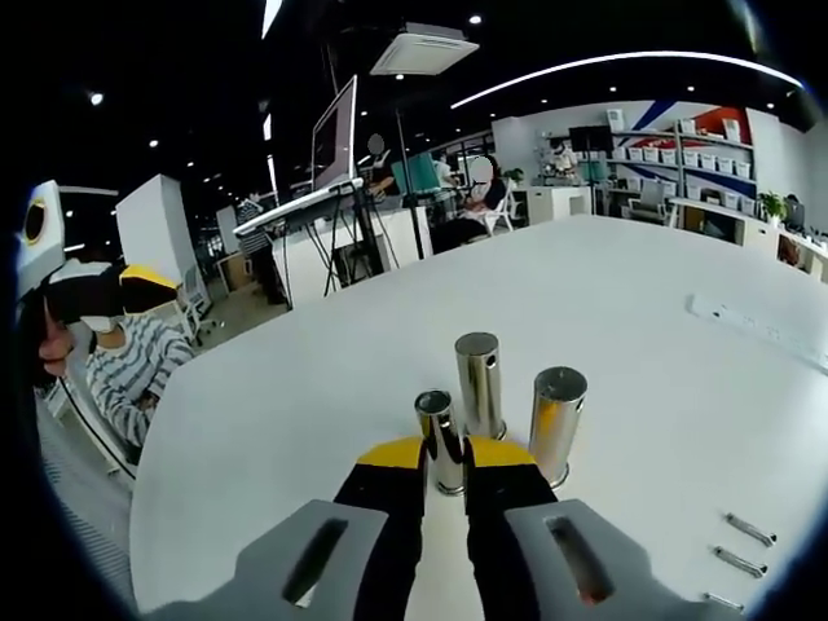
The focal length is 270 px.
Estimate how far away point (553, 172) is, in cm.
369.1
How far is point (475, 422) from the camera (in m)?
0.130
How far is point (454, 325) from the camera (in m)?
0.269
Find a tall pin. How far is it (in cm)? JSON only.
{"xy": [479, 381], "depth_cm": 11.7}
